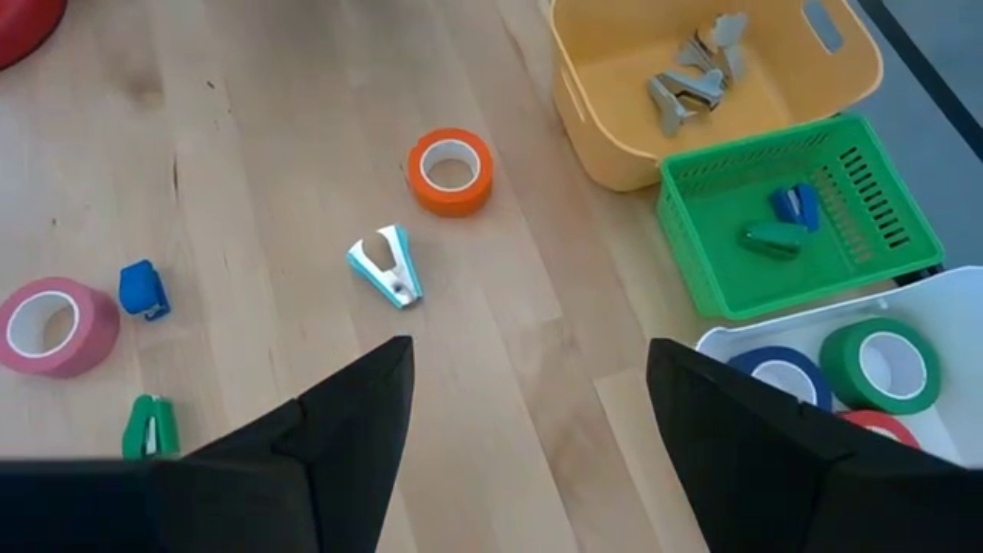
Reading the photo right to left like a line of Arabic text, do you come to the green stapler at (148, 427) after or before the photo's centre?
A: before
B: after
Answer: B: after
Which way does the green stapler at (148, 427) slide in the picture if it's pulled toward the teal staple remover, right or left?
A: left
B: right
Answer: B: right
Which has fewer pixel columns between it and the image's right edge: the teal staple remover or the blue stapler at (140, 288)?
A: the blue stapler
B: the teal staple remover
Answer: B: the teal staple remover
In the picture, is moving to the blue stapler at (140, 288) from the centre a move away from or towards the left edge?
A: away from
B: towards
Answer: B: towards
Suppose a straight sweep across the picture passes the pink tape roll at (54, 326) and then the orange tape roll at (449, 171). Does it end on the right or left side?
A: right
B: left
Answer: A: right
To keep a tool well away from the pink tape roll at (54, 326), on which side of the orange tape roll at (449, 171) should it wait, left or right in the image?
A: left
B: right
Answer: B: right
